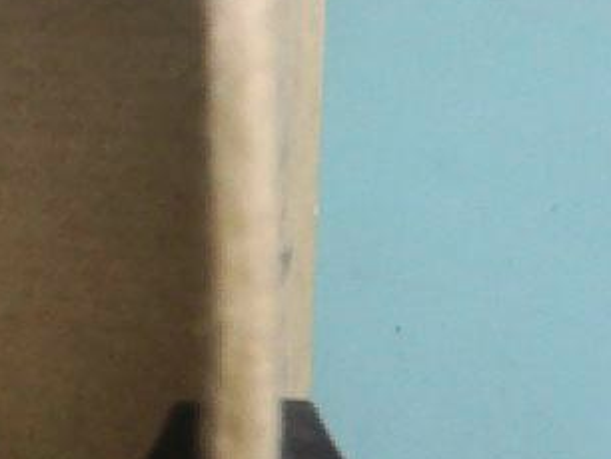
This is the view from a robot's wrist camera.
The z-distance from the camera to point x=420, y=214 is 43.3 cm.
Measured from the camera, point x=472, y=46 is 46.0 cm away.
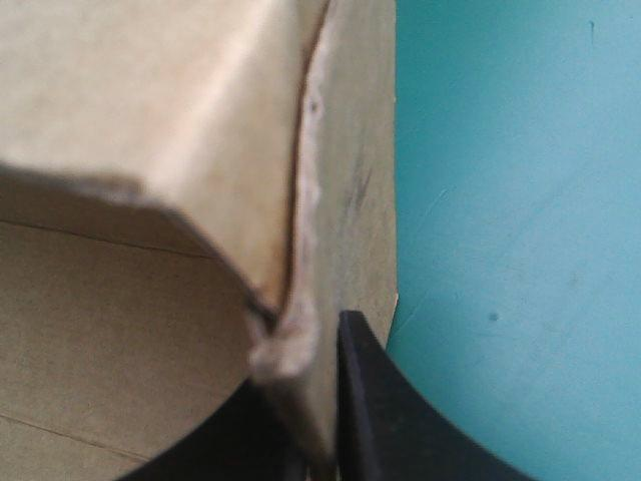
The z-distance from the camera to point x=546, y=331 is 21.5 cm.
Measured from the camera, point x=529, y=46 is 27.2 cm away.
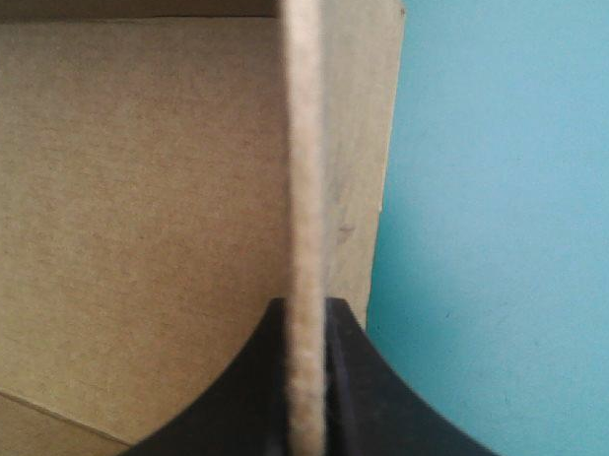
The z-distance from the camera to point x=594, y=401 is 28.2 cm.
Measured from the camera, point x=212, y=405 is 7.5 cm away.
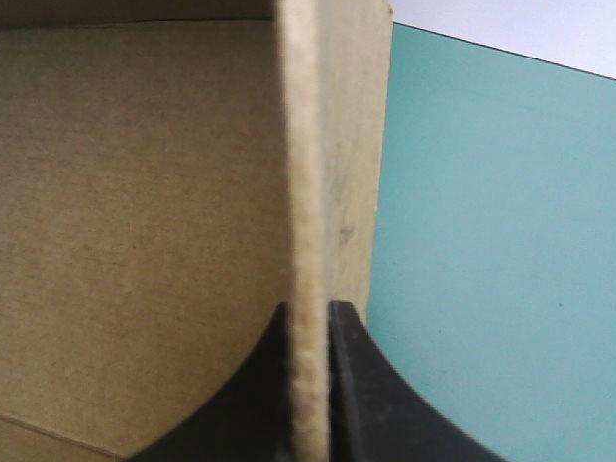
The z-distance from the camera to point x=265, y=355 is 9.3 cm.
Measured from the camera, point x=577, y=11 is 45.7 cm away.
